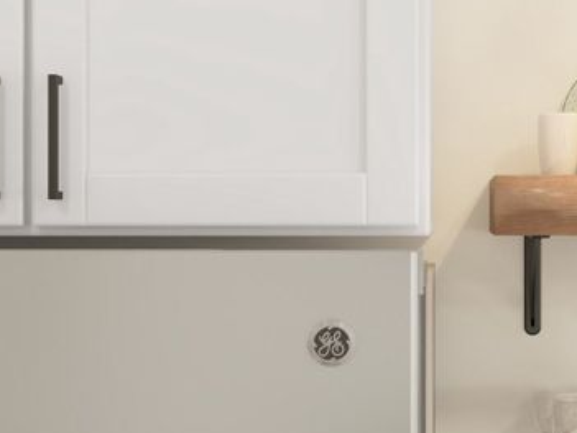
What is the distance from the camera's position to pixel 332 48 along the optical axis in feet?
4.61

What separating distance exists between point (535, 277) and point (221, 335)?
2.06ft

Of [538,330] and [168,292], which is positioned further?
[538,330]

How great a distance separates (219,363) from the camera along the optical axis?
1.23 meters

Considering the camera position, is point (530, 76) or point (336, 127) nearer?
point (336, 127)

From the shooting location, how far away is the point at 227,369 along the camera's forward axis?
4.04 feet

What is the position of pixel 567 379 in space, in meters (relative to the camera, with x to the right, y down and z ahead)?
(0.42, 0.25, 1.73)

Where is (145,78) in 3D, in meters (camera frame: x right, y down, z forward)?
(-0.17, -0.16, 1.43)

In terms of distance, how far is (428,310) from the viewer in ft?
5.57

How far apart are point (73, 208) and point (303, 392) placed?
0.39 metres

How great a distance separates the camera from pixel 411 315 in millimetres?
1216

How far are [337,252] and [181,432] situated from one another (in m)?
0.25

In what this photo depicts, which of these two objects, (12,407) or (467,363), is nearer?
(12,407)

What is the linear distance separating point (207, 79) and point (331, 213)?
0.22 metres

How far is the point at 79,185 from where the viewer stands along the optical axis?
56.6 inches

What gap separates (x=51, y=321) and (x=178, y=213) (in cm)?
23

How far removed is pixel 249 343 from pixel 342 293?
11 centimetres

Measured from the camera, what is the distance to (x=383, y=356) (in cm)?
122

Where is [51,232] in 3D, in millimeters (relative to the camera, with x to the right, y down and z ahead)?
(-280, 20, 1462)

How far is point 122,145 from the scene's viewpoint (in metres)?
1.44

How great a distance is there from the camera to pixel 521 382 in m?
1.74
